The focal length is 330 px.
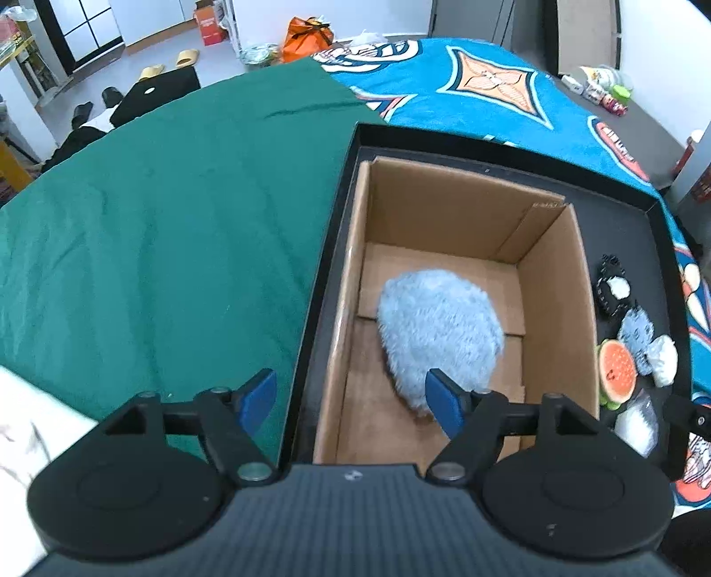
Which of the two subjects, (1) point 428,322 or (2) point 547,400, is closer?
(2) point 547,400

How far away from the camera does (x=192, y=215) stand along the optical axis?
316 millimetres

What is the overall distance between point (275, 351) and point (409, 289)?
126 millimetres

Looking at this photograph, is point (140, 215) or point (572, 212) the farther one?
point (140, 215)

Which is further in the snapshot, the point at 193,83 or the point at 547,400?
the point at 193,83

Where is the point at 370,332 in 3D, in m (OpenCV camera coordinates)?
(0.014, 0.026, 0.244)

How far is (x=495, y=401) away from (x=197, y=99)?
21.31 inches

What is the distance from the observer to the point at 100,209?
33.1cm

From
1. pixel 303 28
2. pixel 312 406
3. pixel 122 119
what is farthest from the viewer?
pixel 303 28

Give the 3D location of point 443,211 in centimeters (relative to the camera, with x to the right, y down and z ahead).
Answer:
(6.5, -6.0, 22.3)

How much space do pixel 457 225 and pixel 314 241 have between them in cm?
12.9

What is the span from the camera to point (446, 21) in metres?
1.095

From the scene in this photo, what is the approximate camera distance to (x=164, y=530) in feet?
0.125

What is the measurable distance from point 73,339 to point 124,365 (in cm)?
9.2

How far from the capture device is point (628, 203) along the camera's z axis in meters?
0.300

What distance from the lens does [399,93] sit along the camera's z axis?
0.395 metres

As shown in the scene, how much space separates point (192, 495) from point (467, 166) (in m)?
0.362

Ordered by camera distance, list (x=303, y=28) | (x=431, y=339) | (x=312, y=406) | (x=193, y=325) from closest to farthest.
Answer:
(x=431, y=339) → (x=312, y=406) → (x=193, y=325) → (x=303, y=28)

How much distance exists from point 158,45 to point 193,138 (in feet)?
7.094

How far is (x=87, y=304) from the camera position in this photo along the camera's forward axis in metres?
0.277

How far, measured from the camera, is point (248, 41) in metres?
1.097

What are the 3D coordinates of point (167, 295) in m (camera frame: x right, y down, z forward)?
(-0.172, -0.001, 0.278)

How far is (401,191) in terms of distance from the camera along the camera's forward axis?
0.708 feet
